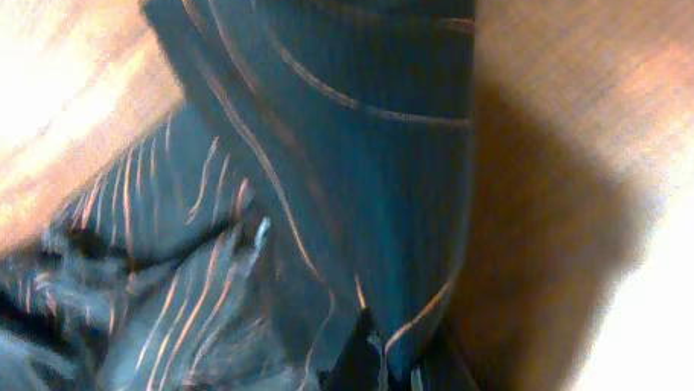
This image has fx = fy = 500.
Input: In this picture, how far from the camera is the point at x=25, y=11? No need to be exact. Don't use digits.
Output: Two hundred fifty-nine millimetres.
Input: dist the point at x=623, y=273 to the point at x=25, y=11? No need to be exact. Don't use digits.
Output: Three hundred millimetres.
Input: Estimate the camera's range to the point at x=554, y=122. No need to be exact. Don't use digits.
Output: One hundred fifty-eight millimetres.
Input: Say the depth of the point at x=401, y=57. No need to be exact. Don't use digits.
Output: One hundred sixty-seven millimetres.
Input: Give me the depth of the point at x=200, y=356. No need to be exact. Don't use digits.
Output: Two hundred sixty-eight millimetres.
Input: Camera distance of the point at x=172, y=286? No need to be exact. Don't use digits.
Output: Two hundred sixty-one millimetres.
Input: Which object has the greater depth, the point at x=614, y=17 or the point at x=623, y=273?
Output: The point at x=623, y=273.
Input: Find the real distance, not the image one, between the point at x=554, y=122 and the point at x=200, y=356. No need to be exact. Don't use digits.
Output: Two hundred ten millimetres.
